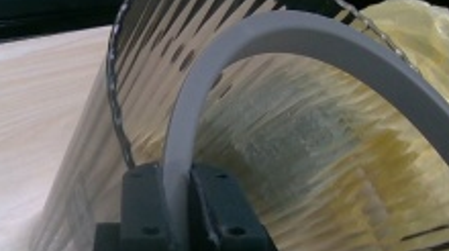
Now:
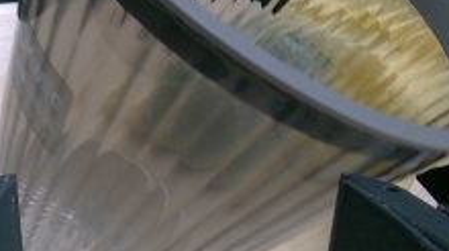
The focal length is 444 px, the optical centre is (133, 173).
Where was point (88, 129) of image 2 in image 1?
out of view
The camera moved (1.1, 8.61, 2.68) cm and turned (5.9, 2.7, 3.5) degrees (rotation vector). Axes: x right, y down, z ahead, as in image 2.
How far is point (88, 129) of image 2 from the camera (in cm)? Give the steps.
Same point in image 1: out of view, so can't triangulate
Estimated depth ≈ 15.9 cm
